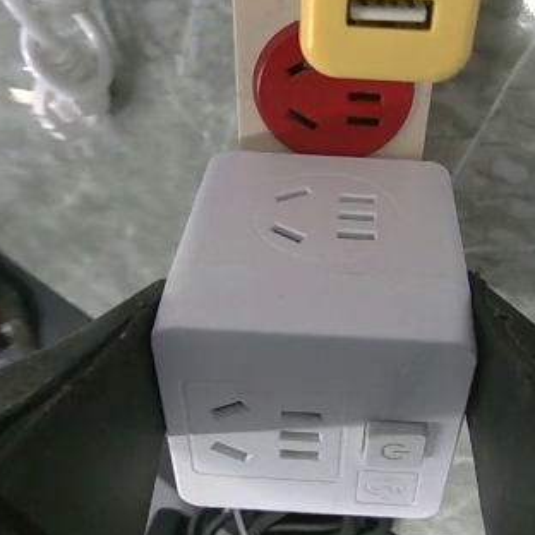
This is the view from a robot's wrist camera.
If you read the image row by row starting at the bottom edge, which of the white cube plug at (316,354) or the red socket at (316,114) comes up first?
the white cube plug
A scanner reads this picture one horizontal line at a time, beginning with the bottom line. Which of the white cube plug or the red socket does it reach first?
the white cube plug
